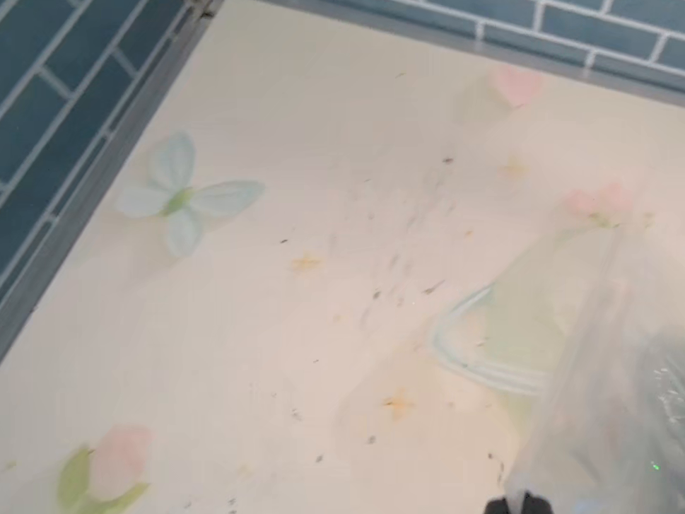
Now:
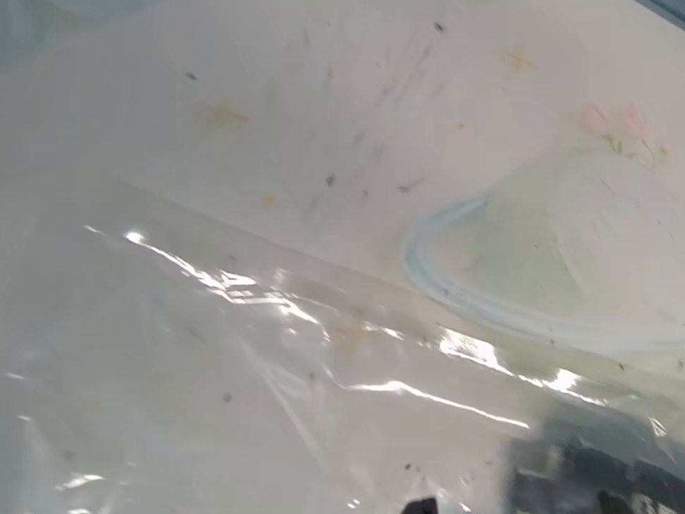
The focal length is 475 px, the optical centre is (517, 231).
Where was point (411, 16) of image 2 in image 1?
[425, 156]
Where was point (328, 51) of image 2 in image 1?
[368, 200]
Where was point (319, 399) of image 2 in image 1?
[378, 456]
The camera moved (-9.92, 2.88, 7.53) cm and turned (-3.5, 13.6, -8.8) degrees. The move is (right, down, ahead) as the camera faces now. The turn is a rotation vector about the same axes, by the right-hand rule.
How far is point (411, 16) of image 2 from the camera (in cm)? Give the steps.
Match in image 1: (425, 156)
Lens distortion: small, but non-square pixels can throw off triangulation
Depth by eye ≈ 33.1 cm
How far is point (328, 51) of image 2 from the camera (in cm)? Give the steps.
Match in image 1: (368, 200)
Lens distortion: small, but non-square pixels can throw off triangulation
Depth by eye ≈ 30.1 cm
